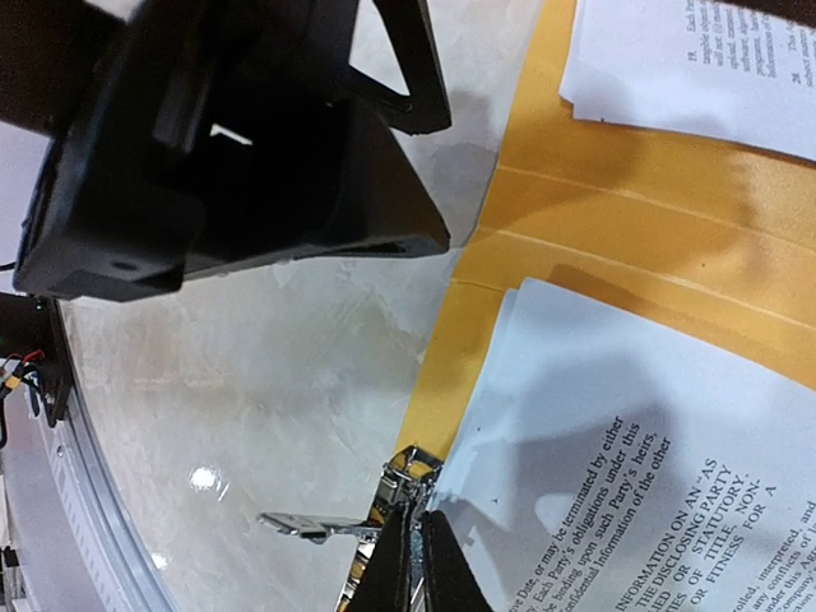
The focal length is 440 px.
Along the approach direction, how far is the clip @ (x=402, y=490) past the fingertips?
Roughly 2.5 centimeters.
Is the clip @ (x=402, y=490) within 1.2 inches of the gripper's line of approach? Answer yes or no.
Yes.
